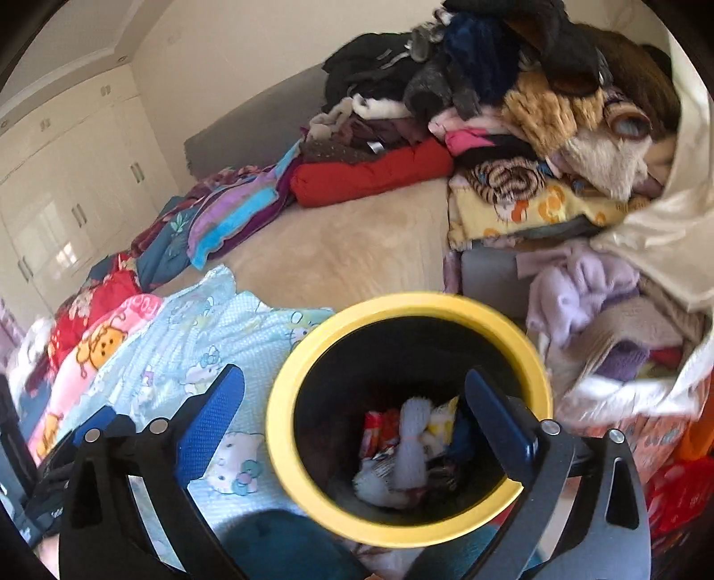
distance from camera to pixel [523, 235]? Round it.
65 cm
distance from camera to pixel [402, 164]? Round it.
72 cm
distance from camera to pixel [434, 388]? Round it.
39 cm
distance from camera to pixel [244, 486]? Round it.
24 cm
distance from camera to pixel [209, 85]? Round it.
152 cm
